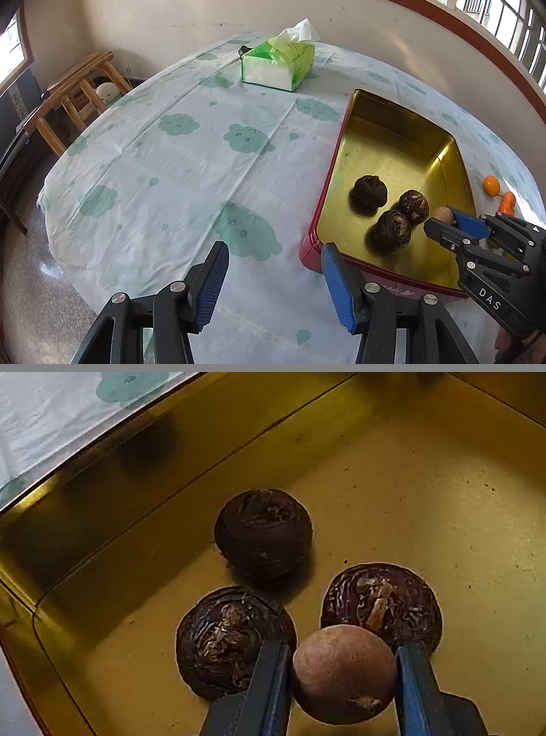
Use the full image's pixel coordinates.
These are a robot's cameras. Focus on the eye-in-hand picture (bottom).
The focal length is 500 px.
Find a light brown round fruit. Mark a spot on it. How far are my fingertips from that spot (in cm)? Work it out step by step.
Where the fingertips would meet: pixel (343, 666), depth ≈ 12.9 cm
Light brown round fruit: pixel (345, 673), depth ≈ 10.2 cm
Ahead = object depth - fingertip depth = 10.2 - 12.9 = -2.7 cm
Right of the fingertips ≈ 0.0 cm
Down from the fingertips ≈ -0.6 cm
Distance = sqrt(ahead^2 + right^2 + down^2) = sqrt((-2.7)^2 + 0.0^2 + (-0.6)^2) = 2.8 cm
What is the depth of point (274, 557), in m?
0.17
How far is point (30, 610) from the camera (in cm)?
17.0
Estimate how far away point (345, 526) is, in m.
0.20
